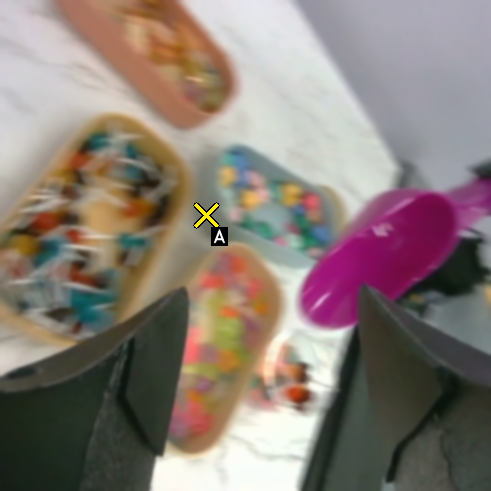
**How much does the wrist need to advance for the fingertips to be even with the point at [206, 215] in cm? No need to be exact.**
About 20 centimetres, forward only.

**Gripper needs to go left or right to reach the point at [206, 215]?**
Left, as far as I can tell.

